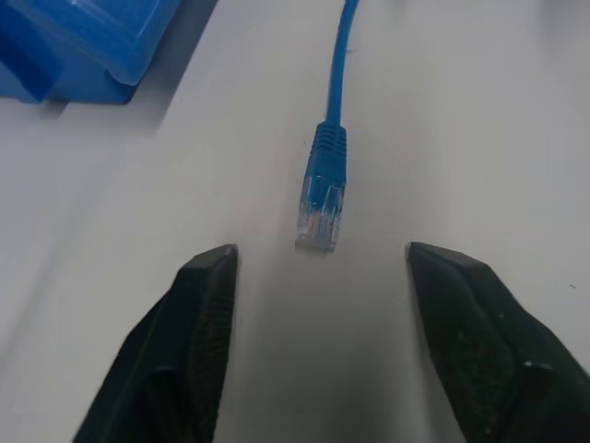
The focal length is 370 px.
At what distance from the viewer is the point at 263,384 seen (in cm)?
9.0

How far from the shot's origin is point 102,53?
4.24 inches

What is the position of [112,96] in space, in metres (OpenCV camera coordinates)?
(-0.071, -0.050, 0.141)

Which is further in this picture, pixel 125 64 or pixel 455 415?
pixel 125 64

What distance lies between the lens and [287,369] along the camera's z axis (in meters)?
0.091

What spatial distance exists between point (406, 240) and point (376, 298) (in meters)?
0.019

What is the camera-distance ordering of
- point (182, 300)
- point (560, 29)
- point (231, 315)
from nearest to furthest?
point (182, 300)
point (231, 315)
point (560, 29)

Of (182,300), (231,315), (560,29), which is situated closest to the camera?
(182,300)

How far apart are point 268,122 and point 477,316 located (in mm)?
91

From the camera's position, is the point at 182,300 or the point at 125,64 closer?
the point at 182,300

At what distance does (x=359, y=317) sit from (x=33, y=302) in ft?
0.325

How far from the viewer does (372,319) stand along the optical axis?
0.310 feet

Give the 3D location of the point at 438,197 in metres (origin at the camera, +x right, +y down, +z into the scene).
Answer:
(0.042, -0.008, 0.107)

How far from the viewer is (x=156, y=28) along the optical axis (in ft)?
0.393

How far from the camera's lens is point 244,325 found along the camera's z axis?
0.097 meters

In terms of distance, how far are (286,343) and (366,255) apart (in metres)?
0.033

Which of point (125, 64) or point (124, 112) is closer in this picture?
point (125, 64)

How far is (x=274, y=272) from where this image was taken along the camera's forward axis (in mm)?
103

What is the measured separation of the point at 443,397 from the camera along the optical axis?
0.083 metres

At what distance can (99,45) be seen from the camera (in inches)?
4.20

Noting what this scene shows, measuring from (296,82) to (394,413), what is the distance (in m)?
0.110

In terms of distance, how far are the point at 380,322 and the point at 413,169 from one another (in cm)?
4.8

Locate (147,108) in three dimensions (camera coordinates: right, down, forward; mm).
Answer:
(-58, -45, 142)
